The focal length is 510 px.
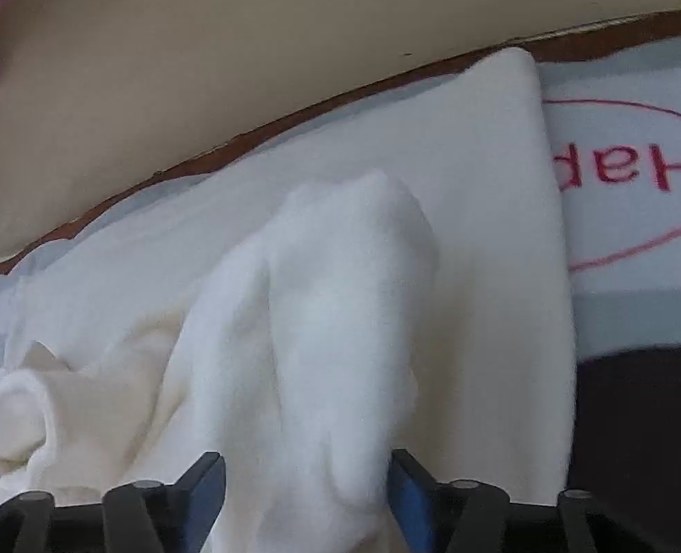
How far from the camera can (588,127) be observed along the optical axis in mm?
193

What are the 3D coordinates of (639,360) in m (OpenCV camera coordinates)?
(0.103, 0.026, 0.152)

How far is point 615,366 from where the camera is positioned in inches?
6.17

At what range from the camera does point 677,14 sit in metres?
0.181

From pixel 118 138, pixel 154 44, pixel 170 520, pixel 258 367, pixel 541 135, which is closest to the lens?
pixel 170 520

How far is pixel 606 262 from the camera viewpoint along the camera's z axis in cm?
17.1

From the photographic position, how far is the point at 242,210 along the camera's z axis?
298 mm

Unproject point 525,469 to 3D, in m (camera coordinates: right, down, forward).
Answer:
(0.060, 0.059, 0.147)

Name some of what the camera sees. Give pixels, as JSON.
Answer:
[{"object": "white garment", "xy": [366, 254]}]

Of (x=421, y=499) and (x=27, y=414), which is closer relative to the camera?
(x=421, y=499)

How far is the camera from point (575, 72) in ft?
0.672

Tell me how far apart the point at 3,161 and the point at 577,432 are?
1.574ft

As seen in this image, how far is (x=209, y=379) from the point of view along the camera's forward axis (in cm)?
14.4

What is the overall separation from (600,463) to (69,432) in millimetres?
198

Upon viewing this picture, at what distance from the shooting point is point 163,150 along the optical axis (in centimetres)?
36.8

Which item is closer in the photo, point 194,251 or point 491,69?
point 491,69

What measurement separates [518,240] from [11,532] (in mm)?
183

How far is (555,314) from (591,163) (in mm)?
67
